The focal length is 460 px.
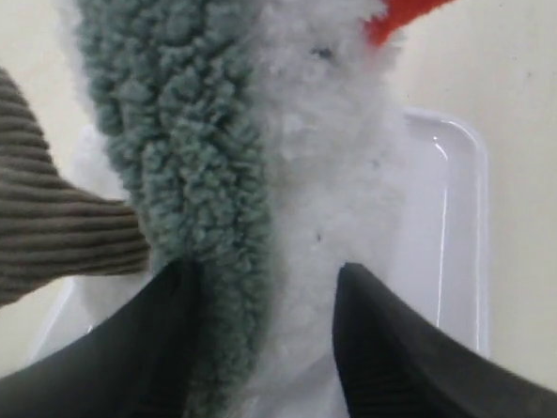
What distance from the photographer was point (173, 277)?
0.339ft

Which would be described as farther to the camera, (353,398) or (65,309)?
(65,309)

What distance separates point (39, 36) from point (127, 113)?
1.113ft

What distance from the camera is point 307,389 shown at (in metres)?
0.21

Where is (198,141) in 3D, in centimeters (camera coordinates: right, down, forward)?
(-1.7, -1.4, 9.7)

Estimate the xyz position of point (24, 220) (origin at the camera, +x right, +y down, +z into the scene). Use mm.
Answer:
(-55, 2, 100)

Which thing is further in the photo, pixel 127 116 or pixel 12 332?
pixel 12 332

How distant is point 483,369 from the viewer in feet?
0.23

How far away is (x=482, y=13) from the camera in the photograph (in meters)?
0.37

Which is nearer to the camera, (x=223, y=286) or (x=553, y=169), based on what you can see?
(x=223, y=286)

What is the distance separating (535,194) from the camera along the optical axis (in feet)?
0.89

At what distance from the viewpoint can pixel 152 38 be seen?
0.09 m

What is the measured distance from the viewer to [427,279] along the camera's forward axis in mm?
245

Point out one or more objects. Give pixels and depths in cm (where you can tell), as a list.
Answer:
- plush snowman [320, 167]
- green scarf [190, 130]: 9.6 cm

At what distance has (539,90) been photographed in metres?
0.32

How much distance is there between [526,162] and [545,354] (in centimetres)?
11.8
